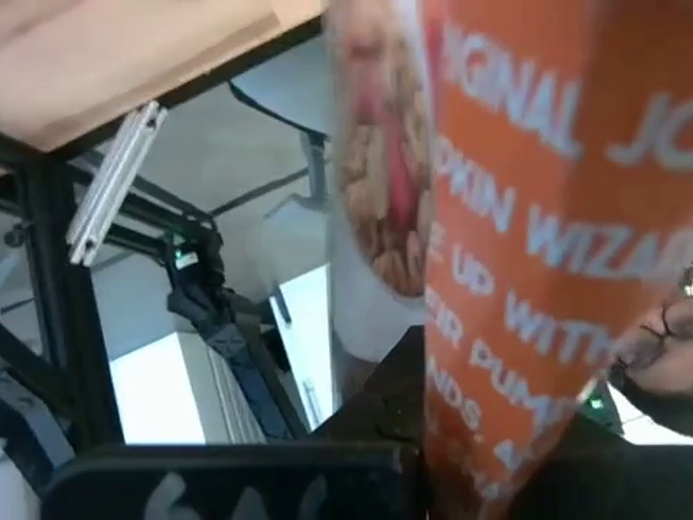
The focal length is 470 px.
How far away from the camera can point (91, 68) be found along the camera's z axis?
14.43 inches

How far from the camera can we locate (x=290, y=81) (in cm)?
71.8

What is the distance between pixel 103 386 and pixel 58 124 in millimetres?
216

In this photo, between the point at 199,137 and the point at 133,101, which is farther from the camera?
the point at 199,137

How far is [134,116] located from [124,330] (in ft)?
8.353

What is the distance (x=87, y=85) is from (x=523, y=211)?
41.7cm

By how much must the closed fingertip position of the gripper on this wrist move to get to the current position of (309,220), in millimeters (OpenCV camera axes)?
(-83, -89, 722)

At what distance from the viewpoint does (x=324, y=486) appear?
0.117 ft

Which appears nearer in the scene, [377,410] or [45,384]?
[377,410]

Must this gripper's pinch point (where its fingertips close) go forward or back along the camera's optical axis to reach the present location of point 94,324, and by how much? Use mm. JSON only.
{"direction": "forward", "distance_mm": 286}

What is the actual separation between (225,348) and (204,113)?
4.357 ft

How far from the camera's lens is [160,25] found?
0.350 meters

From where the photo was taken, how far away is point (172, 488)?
1.46 inches

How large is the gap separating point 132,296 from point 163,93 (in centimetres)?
241.1

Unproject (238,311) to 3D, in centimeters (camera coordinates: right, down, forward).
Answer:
(-13.9, 6.7, 62.9)

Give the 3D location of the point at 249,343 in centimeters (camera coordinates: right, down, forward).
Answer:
(-12.4, 10.8, 62.1)

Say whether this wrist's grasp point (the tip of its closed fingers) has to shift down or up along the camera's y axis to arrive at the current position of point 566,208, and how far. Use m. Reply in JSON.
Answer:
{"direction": "up", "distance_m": 0.025}

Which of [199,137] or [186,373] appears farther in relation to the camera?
[186,373]

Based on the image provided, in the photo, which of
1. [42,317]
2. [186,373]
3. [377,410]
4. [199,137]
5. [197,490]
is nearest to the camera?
[197,490]

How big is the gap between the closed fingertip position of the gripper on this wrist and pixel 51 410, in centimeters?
33.4

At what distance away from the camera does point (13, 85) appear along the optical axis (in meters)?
0.361

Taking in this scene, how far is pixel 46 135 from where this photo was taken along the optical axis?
414mm

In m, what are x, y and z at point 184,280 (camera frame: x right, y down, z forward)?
(-0.202, 0.027, 0.611)

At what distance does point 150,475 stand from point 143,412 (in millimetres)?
2780

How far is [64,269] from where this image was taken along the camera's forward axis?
1.292 feet

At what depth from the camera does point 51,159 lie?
42.7cm

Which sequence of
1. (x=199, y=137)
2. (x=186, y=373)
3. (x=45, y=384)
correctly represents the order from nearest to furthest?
1. (x=45, y=384)
2. (x=199, y=137)
3. (x=186, y=373)
